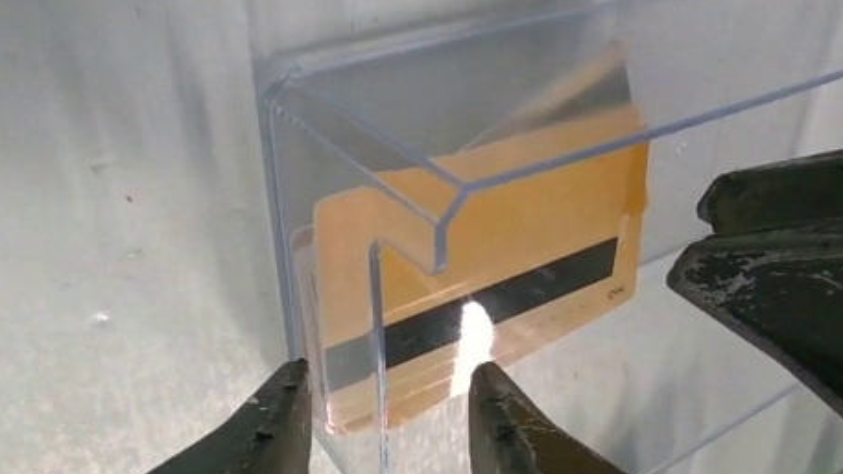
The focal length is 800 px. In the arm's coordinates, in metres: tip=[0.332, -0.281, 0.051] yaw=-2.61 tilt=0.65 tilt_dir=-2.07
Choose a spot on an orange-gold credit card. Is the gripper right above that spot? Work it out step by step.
Orange-gold credit card: pixel (537, 275)
Spot straight below the gripper: (323, 314)
Error right in the picture ≈ 0.054 m
Error up in the picture ≈ -0.005 m, ignoring height (the point only appears above the landing spot because of the viewpoint)
Picture right, in the arm's axes = (cos(yaw), sin(yaw)) = (cos(-2.61), sin(-2.61)) = (-0.862, -0.507)
Picture up, in the arm's axes = (-sin(yaw), cos(yaw)) = (0.507, -0.862)
Move = error right × picture right + error up × picture up = 0.054 × (-0.862, -0.507) + (-0.005) × (0.507, -0.862) = (-0.049, -0.023) m
Goal = tip + move = (0.332, -0.281) + (-0.049, -0.023) = (0.283, -0.304) m
Distance to move = √((-0.049)² + (-0.023)²) = 0.054 m
Lined up (within 0.02 m)? 0.054 ≥ 0.02, so no
